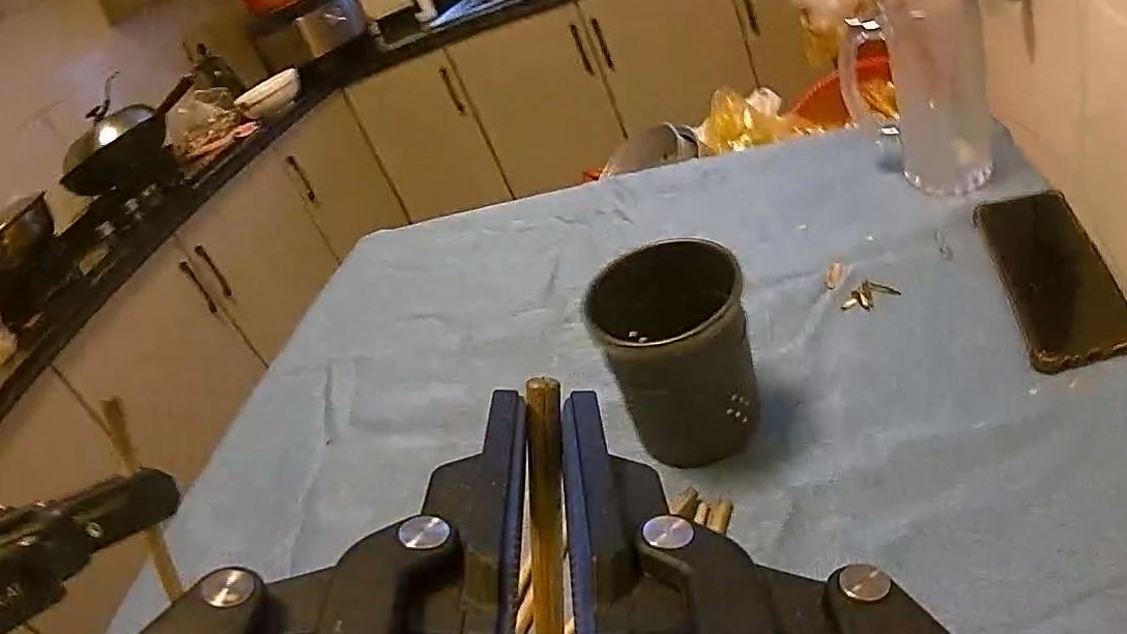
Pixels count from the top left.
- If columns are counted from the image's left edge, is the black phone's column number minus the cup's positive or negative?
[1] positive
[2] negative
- [1]
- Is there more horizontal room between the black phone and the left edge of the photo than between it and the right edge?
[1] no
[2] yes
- [2]
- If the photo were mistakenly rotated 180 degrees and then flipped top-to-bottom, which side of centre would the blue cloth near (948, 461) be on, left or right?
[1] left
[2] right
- [1]
